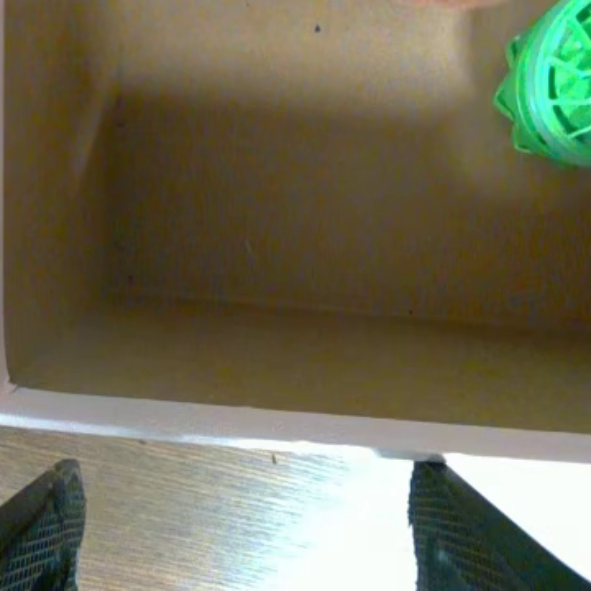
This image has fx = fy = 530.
Guess how far the box located at column 283, row 268 is from the lens.
[A] 18.4 cm [B] 31.5 cm
A
Left or right of the gripper: the box located at column 283, row 268?
[A] right [B] left
A
